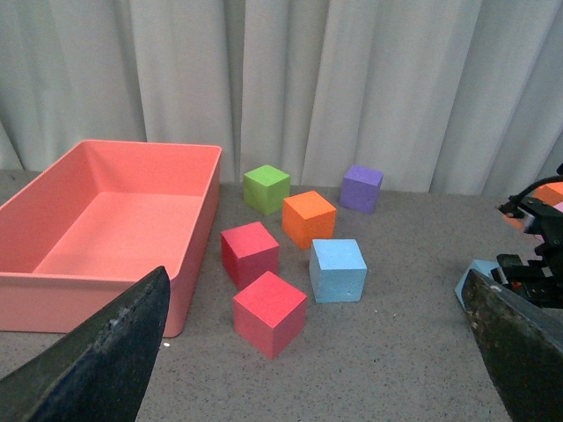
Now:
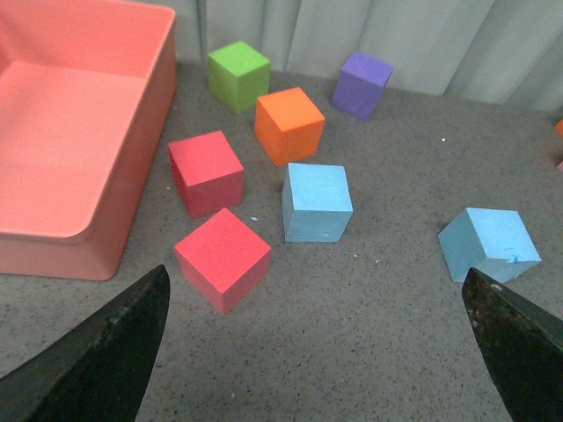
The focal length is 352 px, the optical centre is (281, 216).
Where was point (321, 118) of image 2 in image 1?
[333, 208]
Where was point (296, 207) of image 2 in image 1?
[322, 268]
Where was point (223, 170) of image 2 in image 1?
[263, 246]
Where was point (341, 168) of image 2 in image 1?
[354, 240]
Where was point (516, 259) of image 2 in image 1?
hidden
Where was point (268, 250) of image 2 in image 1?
[305, 298]
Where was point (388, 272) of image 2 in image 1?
[405, 322]
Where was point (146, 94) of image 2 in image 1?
[205, 198]
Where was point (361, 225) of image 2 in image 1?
[377, 288]
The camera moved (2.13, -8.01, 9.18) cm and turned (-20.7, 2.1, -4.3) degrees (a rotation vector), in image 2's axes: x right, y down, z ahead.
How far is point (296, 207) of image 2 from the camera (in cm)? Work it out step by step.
In image 1: (322, 268)
Lens distortion: small
With the camera's turn undone = (322, 268) rotated by (20.7, -2.1, 4.3) degrees = (310, 142)
Disparity in y = 142 − 207 = -65 px
Pixels from centre = 142 − 216 = -74 px
Depth = (focal length × move down − pixels from centre × move ahead) / disparity = (352 × (-8.01) − (-74) × 9.18) / (-65) = (-2819.52 − (-679.32)) / (-65) = -2140.2 / (-65) = 32.9 cm
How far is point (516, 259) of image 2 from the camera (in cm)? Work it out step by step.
In image 1: hidden, so can't triangulate
Depth ≈ 33.6 cm
